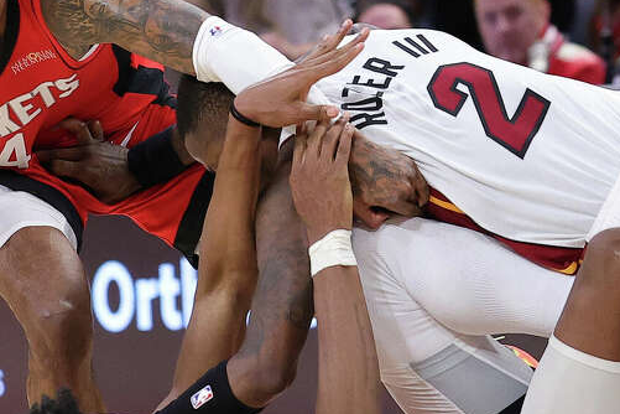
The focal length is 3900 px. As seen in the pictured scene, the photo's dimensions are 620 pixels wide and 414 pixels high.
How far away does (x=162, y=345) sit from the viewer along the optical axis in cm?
1411

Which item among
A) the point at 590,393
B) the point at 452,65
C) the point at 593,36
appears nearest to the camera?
the point at 590,393

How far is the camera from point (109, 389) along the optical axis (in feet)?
47.2

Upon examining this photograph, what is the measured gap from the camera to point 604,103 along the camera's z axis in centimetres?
736

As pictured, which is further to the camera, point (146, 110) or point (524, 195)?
point (146, 110)

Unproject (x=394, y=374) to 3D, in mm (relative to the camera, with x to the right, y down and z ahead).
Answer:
(148, 296, 6878)

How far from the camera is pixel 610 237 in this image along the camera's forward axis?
249 inches

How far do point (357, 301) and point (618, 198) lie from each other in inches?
27.8

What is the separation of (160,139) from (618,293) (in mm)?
2922

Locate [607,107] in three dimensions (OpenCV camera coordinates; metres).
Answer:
(0.56, -0.19, 7.35)

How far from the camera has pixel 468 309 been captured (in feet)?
22.6

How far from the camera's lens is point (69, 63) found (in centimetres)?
863

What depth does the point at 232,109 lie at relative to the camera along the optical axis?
7416 millimetres

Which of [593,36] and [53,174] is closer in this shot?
[53,174]

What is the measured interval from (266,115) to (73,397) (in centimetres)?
81

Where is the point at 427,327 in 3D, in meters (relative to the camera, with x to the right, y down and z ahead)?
(0.21, 0.21, 6.88)

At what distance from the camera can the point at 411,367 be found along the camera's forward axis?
6.85 metres

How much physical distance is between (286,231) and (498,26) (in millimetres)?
7567

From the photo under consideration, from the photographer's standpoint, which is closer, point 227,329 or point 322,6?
point 227,329

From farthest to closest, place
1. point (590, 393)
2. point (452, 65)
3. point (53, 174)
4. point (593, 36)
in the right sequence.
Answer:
point (593, 36)
point (53, 174)
point (452, 65)
point (590, 393)

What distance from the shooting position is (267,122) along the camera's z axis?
7145 mm

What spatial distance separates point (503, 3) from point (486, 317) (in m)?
7.81

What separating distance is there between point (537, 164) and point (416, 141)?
0.24m
